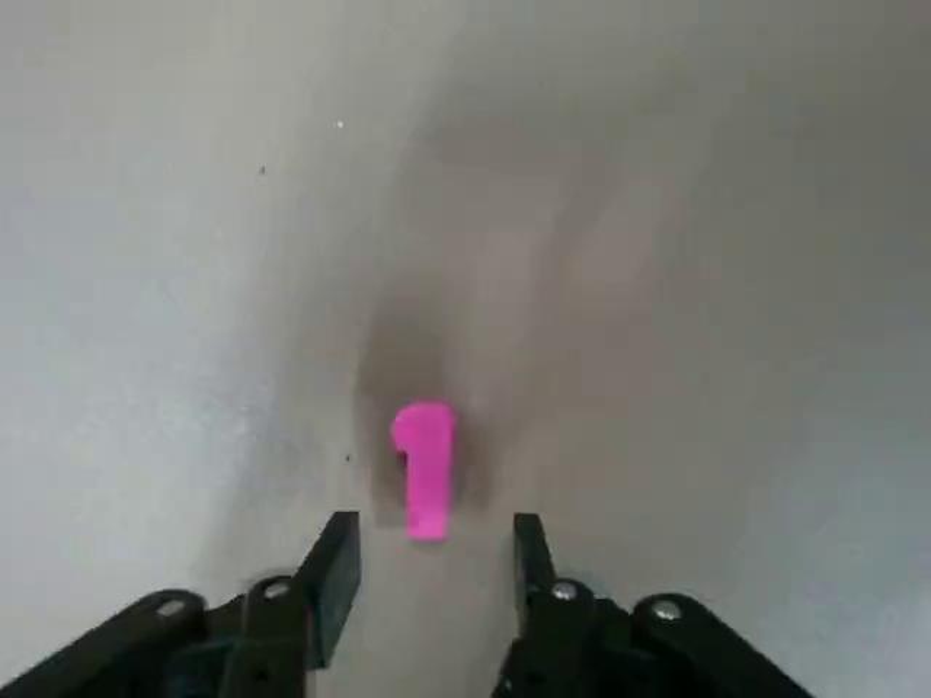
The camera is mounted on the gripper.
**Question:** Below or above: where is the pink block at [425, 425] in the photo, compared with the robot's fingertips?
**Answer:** Above

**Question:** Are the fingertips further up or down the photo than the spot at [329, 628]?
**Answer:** Up

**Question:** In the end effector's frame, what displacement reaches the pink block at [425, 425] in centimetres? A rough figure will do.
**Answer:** Left: 0 cm / up: 3 cm / forward: 1 cm

